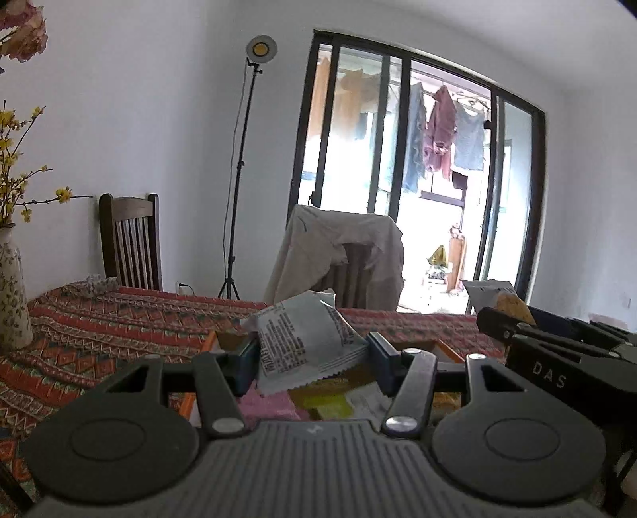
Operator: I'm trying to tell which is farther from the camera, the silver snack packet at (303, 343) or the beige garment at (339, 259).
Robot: beige garment
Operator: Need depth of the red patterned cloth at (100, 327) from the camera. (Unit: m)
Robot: 0.43
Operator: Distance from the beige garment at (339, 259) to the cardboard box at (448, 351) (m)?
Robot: 0.89
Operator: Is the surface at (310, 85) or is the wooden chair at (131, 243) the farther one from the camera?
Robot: surface at (310, 85)
